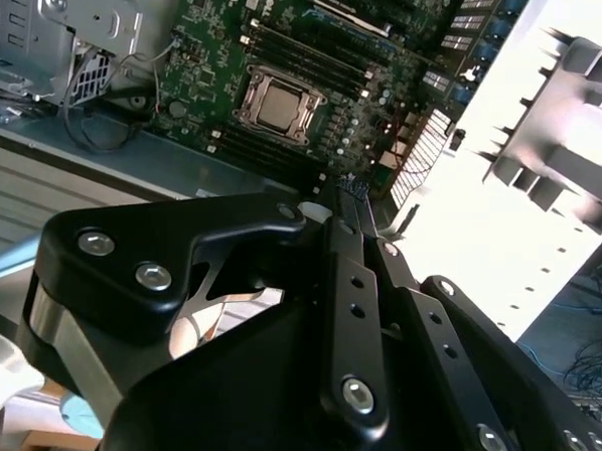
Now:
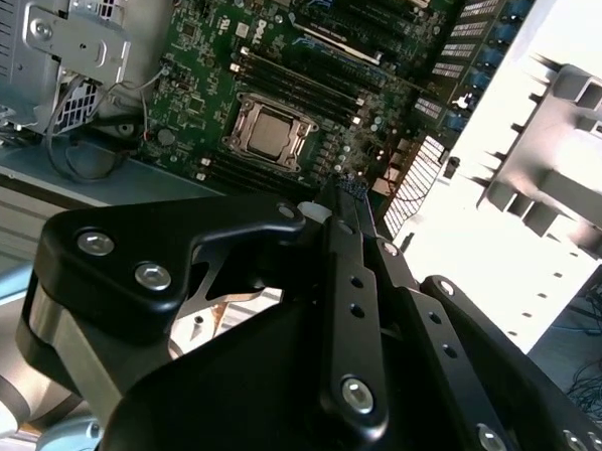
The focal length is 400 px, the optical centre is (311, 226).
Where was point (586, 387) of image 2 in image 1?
[588, 364]
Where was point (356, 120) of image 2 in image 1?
[365, 93]
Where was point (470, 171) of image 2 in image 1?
[477, 146]
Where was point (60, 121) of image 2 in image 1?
[75, 93]
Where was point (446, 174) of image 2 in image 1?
[452, 146]
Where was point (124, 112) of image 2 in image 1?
[136, 84]
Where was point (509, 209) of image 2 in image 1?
[515, 184]
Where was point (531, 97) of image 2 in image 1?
[540, 71]
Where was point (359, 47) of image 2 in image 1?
[369, 19]
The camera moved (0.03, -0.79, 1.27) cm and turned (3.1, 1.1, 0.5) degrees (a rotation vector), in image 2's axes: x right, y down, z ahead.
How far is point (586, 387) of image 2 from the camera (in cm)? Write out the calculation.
In image 1: (588, 364)
Lens distortion: small
With the camera's turn undone = (588, 364) rotated by (-3.1, -1.1, -0.5) degrees = (583, 384)
Parallax in x = 583 − 586 = -3 px, too small to triangulate
Estimated depth ≈ 179.9 cm
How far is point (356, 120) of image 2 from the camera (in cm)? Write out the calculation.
In image 1: (365, 93)
Lens distortion: small
With the camera's turn undone = (365, 93) rotated by (-3.1, -1.1, -0.5) degrees = (355, 116)
Parallax in y = 116 − 120 = -4 px, too small to triangulate
Estimated depth ≈ 45.8 cm
